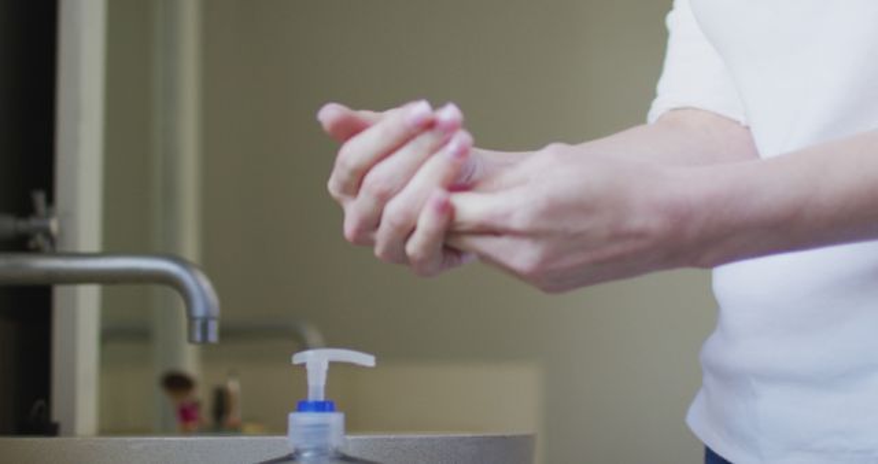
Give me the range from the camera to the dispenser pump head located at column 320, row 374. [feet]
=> 4.0 ft
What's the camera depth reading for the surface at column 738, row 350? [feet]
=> 4.4 ft
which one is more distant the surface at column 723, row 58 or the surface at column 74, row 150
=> the surface at column 74, row 150
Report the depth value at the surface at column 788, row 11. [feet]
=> 4.4 ft
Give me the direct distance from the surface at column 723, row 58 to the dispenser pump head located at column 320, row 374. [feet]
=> 1.3 ft
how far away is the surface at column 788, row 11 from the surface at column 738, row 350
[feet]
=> 0.8 ft
